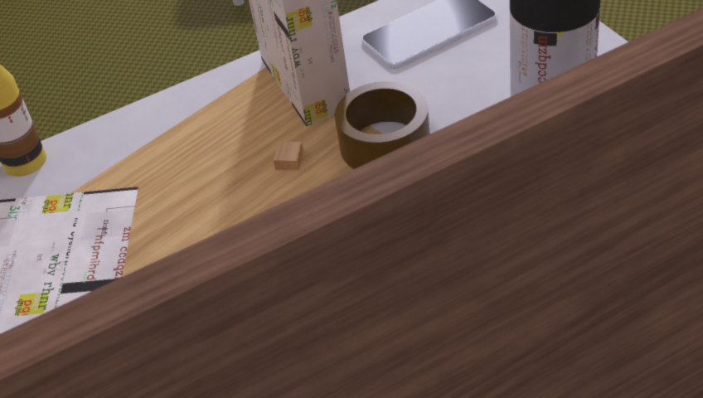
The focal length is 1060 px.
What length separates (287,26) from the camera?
110.1 centimetres

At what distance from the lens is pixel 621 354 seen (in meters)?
0.572

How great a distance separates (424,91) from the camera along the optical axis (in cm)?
122.0

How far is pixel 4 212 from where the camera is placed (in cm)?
115.2

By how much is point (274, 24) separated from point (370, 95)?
0.424 feet

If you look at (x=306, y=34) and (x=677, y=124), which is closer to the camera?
(x=677, y=124)

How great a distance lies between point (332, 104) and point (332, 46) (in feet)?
0.250

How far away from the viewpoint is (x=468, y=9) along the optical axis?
131.1 centimetres

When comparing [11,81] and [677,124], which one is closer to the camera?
[677,124]

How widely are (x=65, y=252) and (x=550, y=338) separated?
697 millimetres

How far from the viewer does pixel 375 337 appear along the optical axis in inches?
17.77

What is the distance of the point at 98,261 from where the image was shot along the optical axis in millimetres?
1083

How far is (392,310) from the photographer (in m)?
0.446

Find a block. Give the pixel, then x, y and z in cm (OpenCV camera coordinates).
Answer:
(288, 156), at (-6.8, -4.6, 114.4)

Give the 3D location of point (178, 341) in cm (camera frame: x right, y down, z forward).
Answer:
(-6.4, 5.3, 39.2)

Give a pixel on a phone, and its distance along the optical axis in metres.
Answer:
[427,30], 1.290 metres

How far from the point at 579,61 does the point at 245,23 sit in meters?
1.894

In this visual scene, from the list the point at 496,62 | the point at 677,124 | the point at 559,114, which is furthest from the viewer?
the point at 496,62

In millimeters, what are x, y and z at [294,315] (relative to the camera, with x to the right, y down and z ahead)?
(-22, 46, 416)
